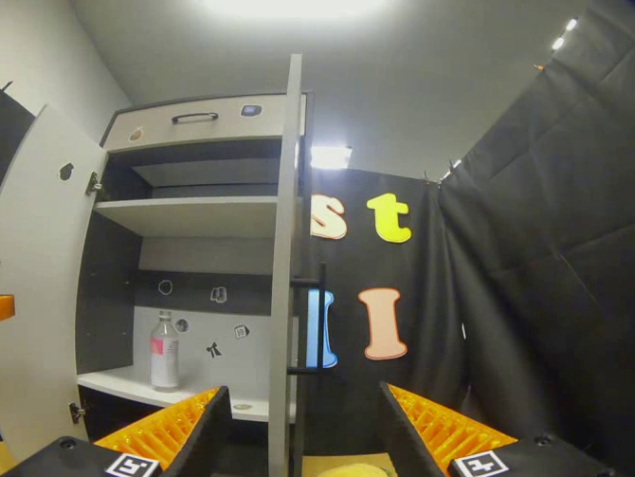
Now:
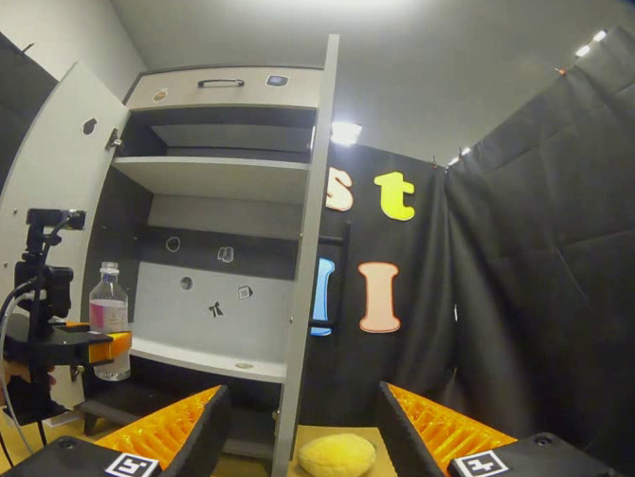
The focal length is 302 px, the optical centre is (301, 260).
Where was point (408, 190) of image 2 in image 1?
[402, 210]
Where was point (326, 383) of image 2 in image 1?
[334, 414]
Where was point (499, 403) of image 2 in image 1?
[518, 420]
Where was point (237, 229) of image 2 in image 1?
[227, 267]
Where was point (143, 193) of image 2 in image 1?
[131, 237]
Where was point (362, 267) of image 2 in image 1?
[362, 295]
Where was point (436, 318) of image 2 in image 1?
[443, 338]
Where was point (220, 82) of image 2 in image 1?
[194, 117]
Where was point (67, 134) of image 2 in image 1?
[44, 180]
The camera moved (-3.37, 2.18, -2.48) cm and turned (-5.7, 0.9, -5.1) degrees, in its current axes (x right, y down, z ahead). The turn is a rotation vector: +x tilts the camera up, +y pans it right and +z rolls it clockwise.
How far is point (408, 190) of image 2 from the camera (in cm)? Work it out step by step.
Match in image 1: (402, 210)
Lens distortion: too large to triangulate
Depth ≈ 130.8 cm
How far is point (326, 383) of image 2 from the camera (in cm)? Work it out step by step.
Match in image 1: (334, 414)
Lens distortion: too large to triangulate
Depth ≈ 104.7 cm
